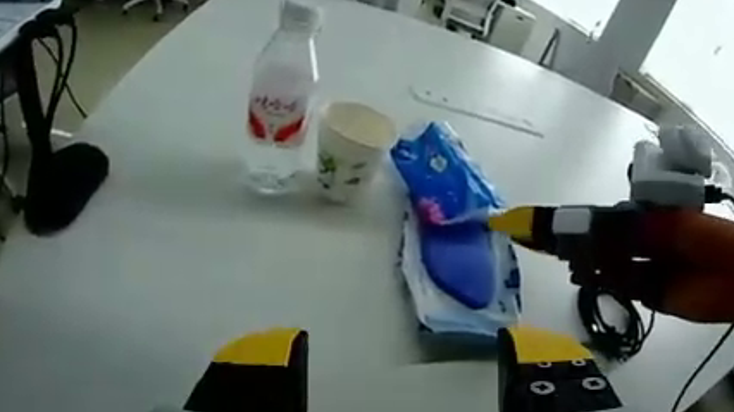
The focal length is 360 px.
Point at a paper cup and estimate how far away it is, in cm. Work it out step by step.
Pixel: (355, 137)
Endpoints: (356, 104), (356, 195)
Size in the image = 195 - 104 = 91 px
True size ≈ 8.6 cm
Depth = focal length · true size / size in the image = 360 · 8.6 / 91 = 34.0 cm
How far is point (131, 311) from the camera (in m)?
0.18
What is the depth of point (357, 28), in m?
0.81
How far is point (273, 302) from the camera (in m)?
0.24
